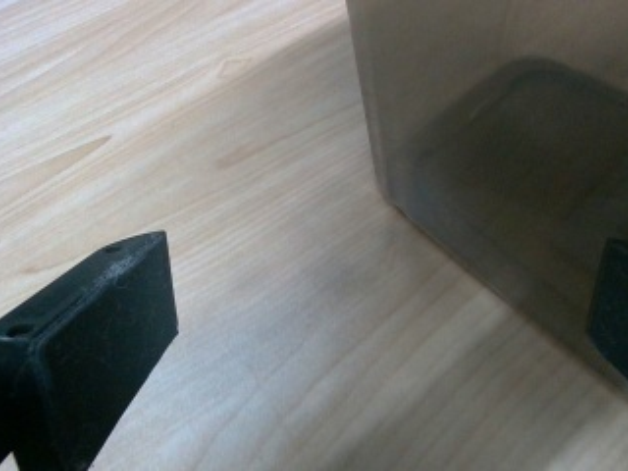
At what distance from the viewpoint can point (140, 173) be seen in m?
0.204

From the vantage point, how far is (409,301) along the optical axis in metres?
0.155

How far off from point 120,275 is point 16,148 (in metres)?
0.194

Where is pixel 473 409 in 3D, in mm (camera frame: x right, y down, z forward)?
(52, 56, 134)

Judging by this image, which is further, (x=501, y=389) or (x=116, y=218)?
(x=116, y=218)

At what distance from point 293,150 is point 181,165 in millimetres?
53

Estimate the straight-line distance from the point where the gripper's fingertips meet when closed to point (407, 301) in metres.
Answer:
0.049

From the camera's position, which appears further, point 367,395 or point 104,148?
point 104,148

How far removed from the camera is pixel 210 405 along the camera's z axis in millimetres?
147

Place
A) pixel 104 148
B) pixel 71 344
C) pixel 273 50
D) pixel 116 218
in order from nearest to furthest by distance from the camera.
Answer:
pixel 71 344 < pixel 116 218 < pixel 104 148 < pixel 273 50

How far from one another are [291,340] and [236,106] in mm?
125

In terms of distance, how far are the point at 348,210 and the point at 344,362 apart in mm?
63

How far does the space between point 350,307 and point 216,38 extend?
183 millimetres

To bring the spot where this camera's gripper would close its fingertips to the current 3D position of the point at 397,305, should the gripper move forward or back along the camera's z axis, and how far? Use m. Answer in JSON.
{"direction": "forward", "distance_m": 0.042}

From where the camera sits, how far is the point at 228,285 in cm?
16.9

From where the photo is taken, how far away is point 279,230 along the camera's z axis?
178mm

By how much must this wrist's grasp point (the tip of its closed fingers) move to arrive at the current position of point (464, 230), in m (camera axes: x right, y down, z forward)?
(0.033, -0.009, 0.025)

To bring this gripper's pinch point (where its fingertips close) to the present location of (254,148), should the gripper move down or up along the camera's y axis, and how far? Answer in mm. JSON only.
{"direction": "up", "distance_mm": 49}

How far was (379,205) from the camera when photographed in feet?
0.582

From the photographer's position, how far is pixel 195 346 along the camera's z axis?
158mm

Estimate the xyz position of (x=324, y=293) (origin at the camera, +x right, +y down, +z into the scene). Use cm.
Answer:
(0.4, 2.2, 16.1)

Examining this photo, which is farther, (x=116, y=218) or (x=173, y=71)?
(x=173, y=71)

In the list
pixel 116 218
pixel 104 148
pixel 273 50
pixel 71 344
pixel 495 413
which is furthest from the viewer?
pixel 273 50

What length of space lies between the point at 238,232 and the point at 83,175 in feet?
0.285

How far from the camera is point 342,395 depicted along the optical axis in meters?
0.142

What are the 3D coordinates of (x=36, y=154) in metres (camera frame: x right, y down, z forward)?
(-0.138, -0.041, 0.220)

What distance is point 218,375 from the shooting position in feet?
0.497
